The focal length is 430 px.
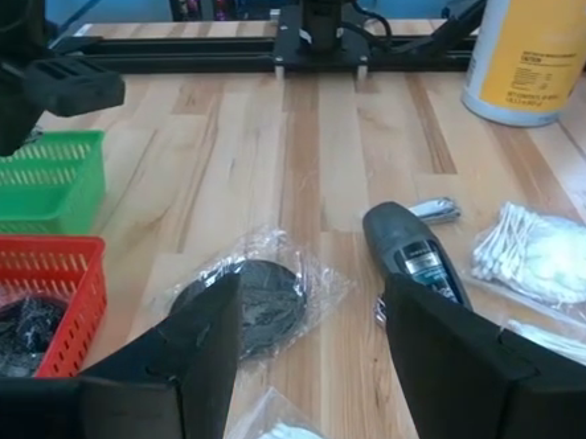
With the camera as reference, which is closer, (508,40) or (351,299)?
(351,299)

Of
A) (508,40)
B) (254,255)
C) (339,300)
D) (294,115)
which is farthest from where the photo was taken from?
(294,115)

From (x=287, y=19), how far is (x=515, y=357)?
2.158 feet

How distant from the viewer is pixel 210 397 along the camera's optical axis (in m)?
0.072

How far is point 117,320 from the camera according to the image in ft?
0.987

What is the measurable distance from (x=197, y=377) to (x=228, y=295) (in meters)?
0.026

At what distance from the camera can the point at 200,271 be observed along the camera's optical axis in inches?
13.07

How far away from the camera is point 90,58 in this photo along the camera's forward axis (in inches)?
23.07

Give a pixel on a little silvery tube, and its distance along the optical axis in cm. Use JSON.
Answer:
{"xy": [435, 210], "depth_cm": 35.9}

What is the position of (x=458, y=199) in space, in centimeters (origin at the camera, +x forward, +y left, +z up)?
(38.7, -14.8, 1.8)

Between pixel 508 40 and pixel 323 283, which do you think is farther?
pixel 508 40

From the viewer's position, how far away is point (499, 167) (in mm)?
419

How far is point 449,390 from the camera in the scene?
7.6 cm

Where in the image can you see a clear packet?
(258, 299)

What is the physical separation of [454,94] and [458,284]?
1.050ft

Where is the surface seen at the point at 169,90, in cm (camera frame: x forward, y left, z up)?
(54.7, 15.9, 16.7)

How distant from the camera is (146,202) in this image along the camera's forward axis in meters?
0.392

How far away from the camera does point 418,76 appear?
560 mm

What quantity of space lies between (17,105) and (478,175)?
383mm
